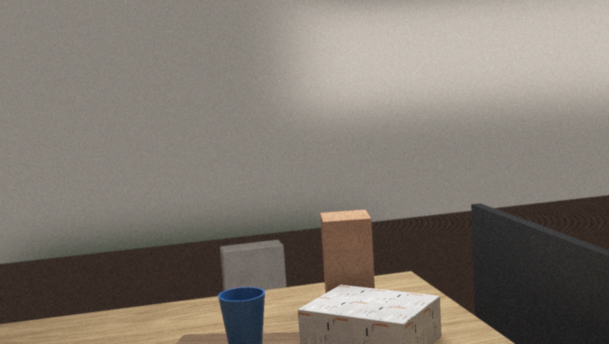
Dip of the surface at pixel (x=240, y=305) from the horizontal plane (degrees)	83°
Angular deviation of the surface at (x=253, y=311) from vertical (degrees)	7°
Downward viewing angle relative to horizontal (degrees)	8°
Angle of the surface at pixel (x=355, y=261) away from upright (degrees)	0°
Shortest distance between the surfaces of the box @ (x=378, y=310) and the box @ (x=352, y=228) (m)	0.011m
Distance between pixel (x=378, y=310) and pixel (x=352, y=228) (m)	0.176m
